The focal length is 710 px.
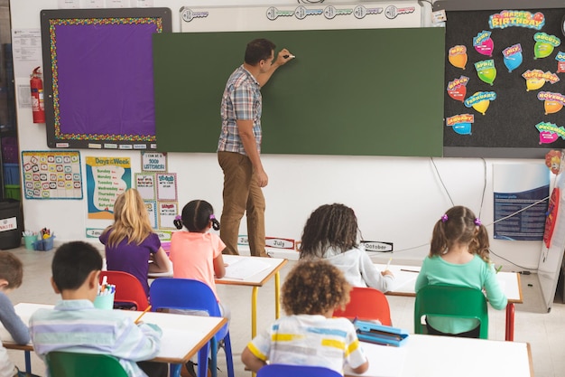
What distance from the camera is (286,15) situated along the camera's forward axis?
5812mm

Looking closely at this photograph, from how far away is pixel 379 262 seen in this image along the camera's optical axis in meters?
5.87

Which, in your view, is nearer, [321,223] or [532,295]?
[321,223]

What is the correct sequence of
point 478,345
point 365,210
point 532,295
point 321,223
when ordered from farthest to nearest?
point 365,210
point 532,295
point 321,223
point 478,345

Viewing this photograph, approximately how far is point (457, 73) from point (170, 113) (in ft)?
8.02

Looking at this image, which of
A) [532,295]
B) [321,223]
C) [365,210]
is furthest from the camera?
[365,210]

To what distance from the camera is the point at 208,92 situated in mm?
6035

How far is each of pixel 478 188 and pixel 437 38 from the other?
1.25 meters

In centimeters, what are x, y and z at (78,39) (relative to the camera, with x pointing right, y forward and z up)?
(-183, 635, 134)

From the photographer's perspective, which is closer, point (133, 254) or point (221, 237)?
point (133, 254)

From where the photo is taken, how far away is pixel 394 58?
562 cm

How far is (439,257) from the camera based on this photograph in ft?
10.1

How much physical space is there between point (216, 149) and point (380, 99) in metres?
1.47

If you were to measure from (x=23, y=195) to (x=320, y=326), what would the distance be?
545cm

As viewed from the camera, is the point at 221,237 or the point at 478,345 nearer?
the point at 478,345

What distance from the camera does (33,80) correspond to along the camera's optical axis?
645 cm

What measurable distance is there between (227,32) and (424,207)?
2.19 metres

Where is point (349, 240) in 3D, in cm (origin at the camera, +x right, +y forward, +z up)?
(29, 308, -22)

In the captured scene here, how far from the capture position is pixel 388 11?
221 inches

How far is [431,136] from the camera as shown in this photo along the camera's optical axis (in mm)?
5652

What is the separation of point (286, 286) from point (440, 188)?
12.7 feet

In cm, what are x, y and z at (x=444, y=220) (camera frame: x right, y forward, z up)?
(72, 312, -14)

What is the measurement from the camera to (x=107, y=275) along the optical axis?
3172mm
